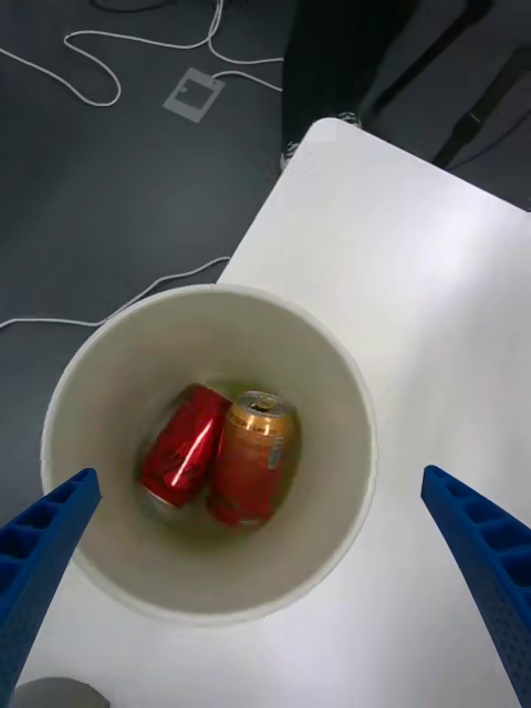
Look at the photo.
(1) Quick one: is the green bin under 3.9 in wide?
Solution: no
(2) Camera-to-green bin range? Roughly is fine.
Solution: 17 in
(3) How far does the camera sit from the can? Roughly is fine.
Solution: 15 in
